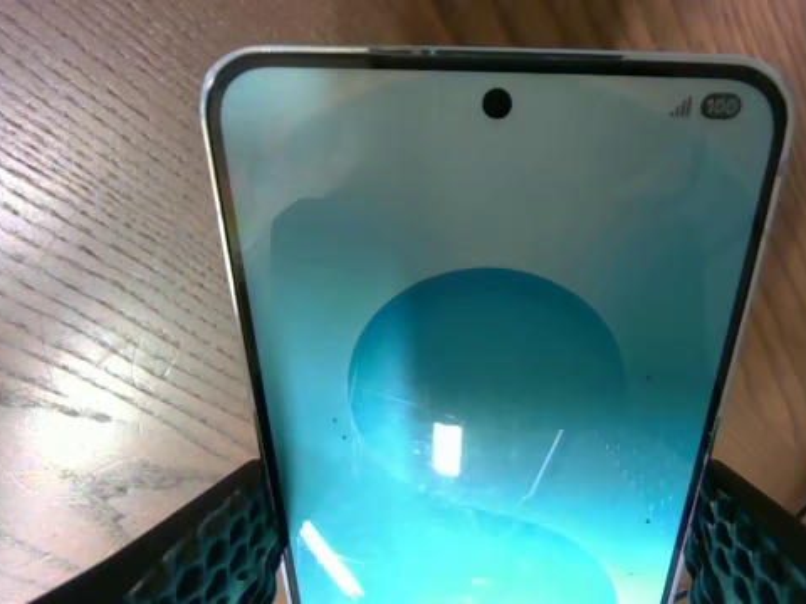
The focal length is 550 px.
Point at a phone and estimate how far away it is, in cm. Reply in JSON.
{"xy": [496, 207], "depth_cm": 6.9}
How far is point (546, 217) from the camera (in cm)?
6.9
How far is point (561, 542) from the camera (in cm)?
9.2
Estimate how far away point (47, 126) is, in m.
0.156
